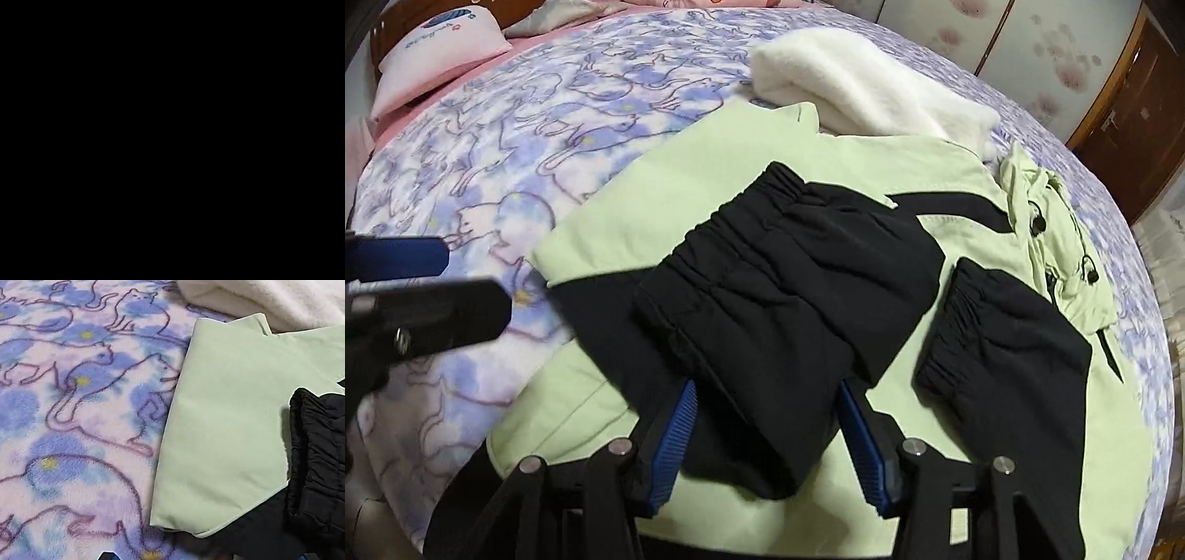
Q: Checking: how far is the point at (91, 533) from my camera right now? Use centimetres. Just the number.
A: 16.5
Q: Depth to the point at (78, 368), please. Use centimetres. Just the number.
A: 25.2
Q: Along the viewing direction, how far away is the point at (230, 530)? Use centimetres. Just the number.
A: 15.9
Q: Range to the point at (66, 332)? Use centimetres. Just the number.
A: 28.4
